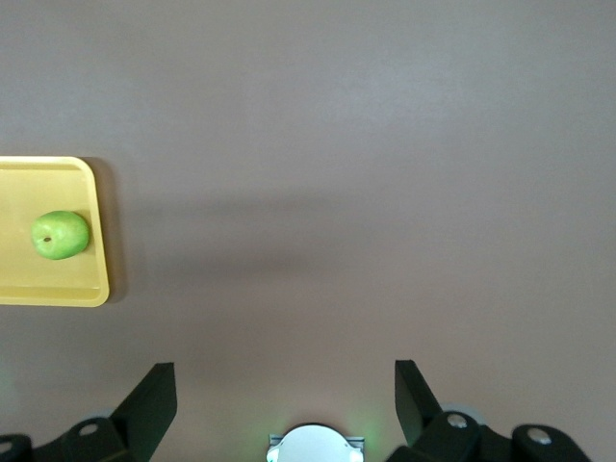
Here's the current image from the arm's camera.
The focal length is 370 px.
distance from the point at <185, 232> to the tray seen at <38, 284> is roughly 31 centimeters
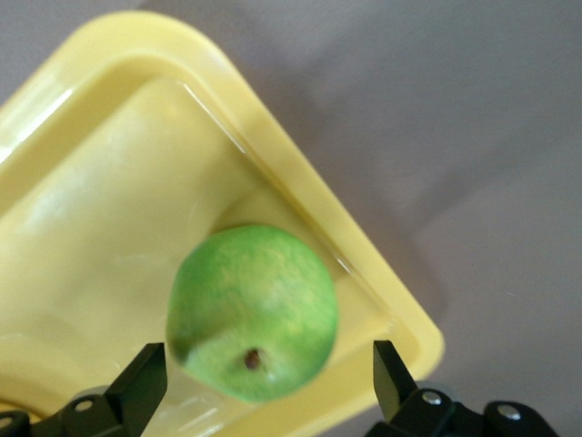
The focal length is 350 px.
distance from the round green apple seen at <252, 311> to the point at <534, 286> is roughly 22 centimeters
